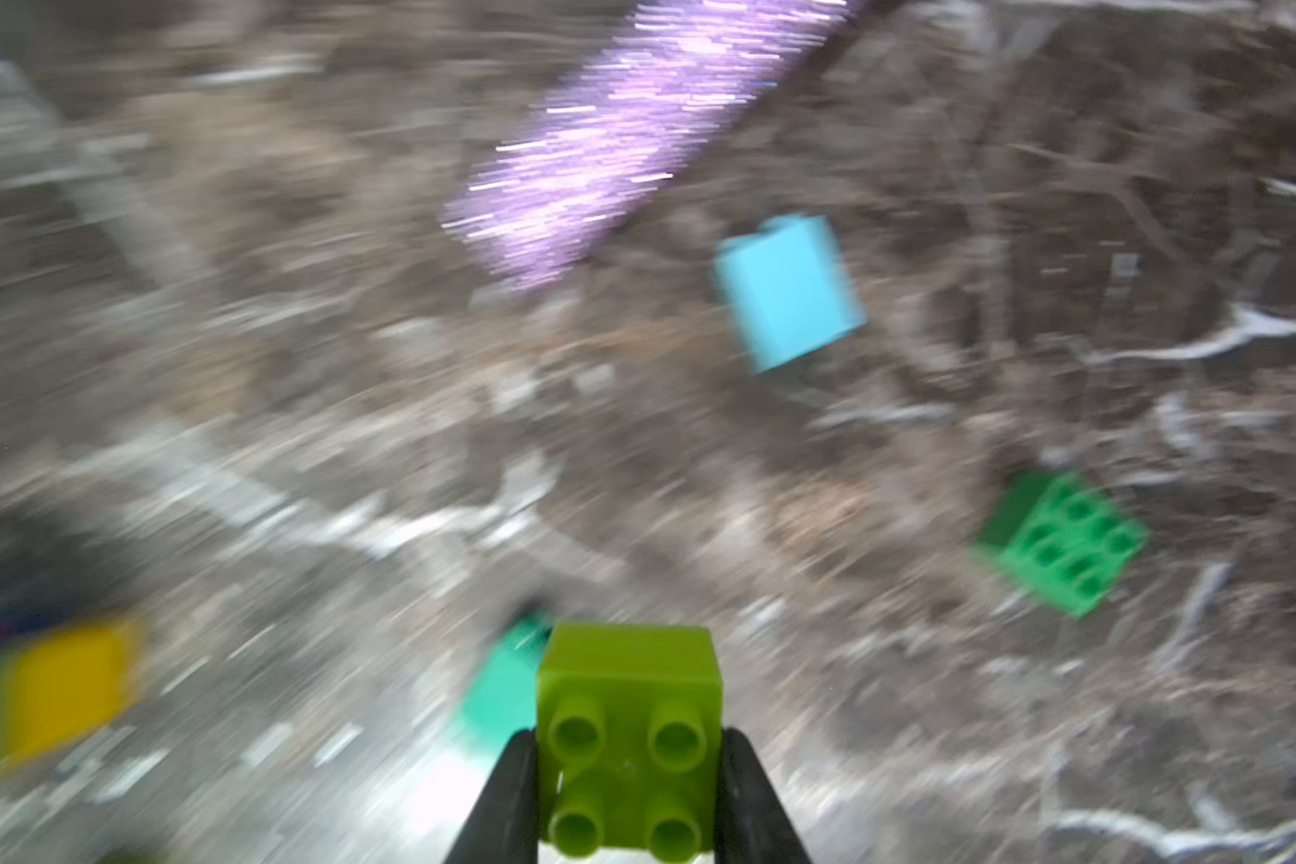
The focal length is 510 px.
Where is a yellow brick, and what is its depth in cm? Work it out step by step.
Pixel: (65, 684)
Endpoints: (41, 637), (84, 735)
Apparent span = √((84 − 41)² + (735 − 637)²) = 107 px
Actual span ≈ 3.6 cm
Distance = focal length × actual span ÷ apparent span = 510 × 3.6 ÷ 107 = 17.2 cm
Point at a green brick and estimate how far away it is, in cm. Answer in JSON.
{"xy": [631, 684], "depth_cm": 8.6}
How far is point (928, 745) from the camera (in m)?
0.18
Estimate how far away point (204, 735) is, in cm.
19.8
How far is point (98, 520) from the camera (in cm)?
20.1
